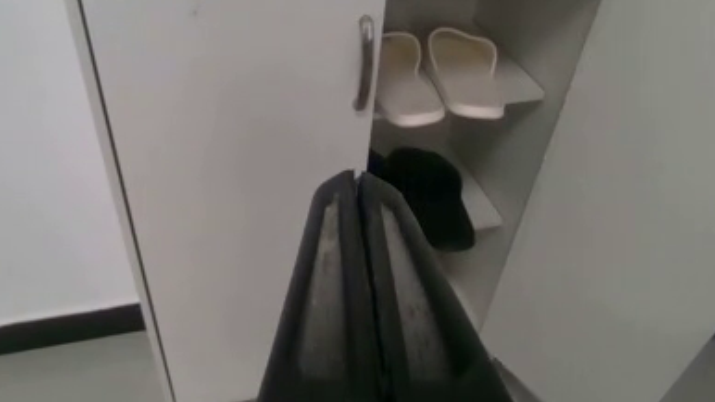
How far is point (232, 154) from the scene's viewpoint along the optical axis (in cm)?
62.5

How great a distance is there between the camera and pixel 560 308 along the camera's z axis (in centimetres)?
93.0

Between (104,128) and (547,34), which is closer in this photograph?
(104,128)

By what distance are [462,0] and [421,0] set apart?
0.069 meters

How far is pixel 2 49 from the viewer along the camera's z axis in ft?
2.542

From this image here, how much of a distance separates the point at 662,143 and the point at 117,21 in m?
0.594

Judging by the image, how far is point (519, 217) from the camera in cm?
93.5

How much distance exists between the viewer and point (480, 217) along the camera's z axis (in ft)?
3.234

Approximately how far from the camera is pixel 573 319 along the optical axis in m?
0.919

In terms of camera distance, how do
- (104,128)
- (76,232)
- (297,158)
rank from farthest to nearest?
(76,232) > (297,158) > (104,128)

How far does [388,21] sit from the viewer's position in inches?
36.88

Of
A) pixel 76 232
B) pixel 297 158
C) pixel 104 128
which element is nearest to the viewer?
pixel 104 128

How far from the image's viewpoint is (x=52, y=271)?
1.036 m

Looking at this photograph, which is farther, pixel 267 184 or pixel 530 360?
pixel 530 360

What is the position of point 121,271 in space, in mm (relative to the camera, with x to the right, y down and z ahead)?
(-434, 129, 1078)

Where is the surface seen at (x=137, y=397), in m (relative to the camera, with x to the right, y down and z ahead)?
(-0.411, 0.367, 1.093)

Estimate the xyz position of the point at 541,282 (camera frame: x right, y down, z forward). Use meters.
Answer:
(0.276, 0.124, 0.940)

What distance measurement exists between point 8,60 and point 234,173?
40.3cm

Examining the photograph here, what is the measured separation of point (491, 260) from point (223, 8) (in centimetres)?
66.8

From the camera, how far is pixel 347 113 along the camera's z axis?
2.106ft

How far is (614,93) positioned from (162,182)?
52.4 cm

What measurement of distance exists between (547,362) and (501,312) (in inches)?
4.16
